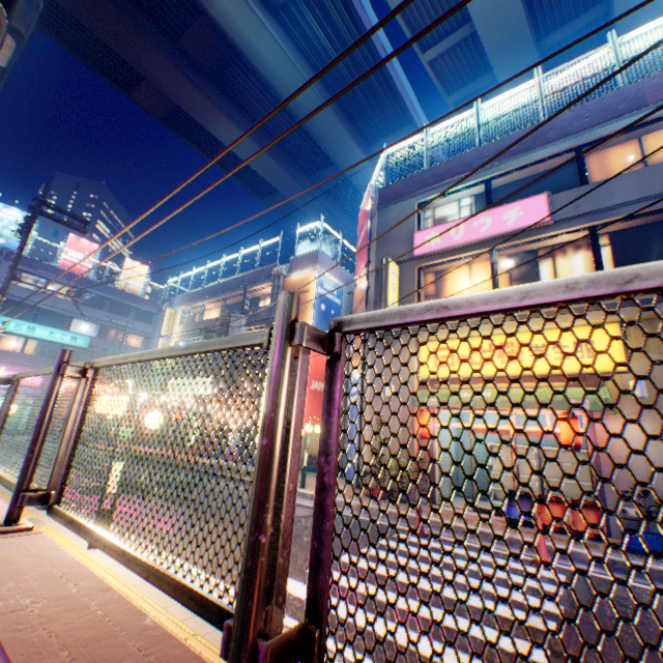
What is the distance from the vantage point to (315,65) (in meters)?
22.8

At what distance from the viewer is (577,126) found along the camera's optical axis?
10828mm

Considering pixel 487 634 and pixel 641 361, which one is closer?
pixel 487 634

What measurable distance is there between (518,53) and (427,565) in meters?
25.1

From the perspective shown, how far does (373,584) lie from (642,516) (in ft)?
17.3

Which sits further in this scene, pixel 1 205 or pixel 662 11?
pixel 1 205

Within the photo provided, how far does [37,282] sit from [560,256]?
4212 cm

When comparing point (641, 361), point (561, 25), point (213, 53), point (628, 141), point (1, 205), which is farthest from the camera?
point (1, 205)

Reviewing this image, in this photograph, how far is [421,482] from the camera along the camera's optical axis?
10.9 metres

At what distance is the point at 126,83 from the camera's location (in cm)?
2525

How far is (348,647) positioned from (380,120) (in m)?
30.8

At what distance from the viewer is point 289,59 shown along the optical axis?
21000 mm

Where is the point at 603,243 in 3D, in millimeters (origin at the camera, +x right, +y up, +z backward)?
(8229, 2649, -10031)

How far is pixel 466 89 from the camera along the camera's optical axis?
2211 cm

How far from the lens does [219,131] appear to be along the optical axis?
26.5 metres

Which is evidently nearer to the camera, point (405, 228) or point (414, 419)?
point (414, 419)

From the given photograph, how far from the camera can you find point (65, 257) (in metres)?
35.4

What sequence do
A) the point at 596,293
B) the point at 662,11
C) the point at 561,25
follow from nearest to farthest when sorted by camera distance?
1. the point at 596,293
2. the point at 662,11
3. the point at 561,25

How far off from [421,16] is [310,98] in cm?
814

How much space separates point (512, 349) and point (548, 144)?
721 centimetres

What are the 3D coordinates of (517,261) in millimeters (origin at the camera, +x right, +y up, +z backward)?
(6381, 2399, -11375)

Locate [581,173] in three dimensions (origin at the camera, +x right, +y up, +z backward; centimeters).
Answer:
(791, 500, -1048)

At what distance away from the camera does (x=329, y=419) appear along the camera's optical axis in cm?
121
